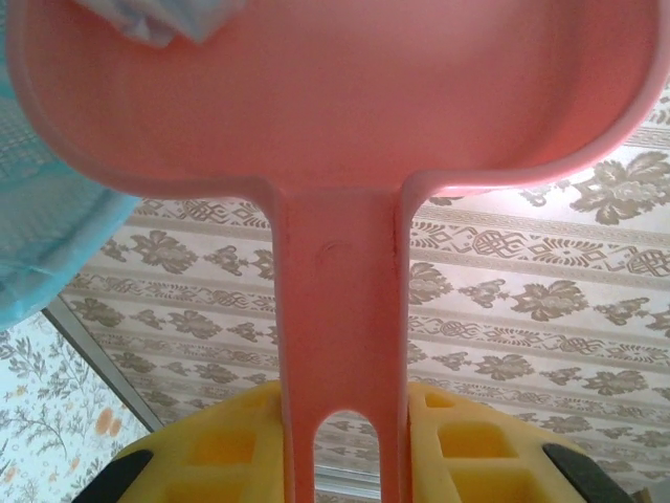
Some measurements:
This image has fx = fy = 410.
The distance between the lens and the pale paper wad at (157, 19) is 109 millimeters.
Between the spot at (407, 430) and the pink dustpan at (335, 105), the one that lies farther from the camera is the pink dustpan at (335, 105).
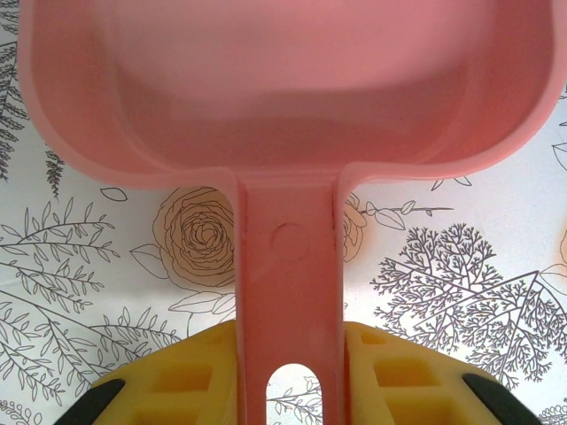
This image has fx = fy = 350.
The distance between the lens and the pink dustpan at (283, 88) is 117 millimeters.
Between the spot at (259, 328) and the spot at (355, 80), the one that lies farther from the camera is the spot at (355, 80).
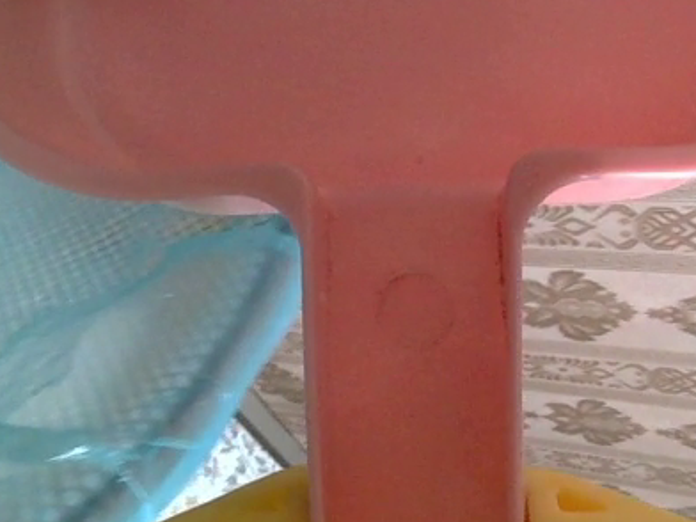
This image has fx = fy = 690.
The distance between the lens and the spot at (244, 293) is 152 millimeters.
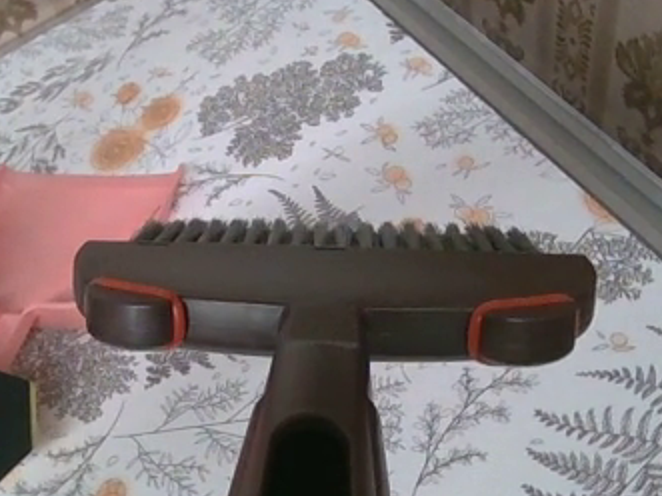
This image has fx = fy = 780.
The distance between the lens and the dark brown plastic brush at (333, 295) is 186 millimeters.
